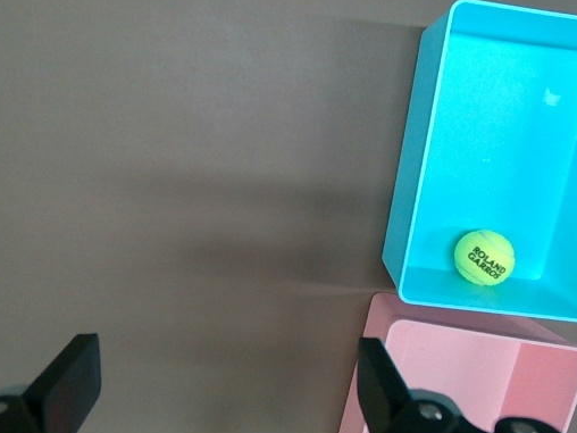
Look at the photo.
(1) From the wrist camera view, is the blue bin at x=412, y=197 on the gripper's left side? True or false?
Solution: False
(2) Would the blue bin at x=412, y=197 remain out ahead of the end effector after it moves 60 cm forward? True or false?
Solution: False
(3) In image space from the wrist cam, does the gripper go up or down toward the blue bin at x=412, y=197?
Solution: up
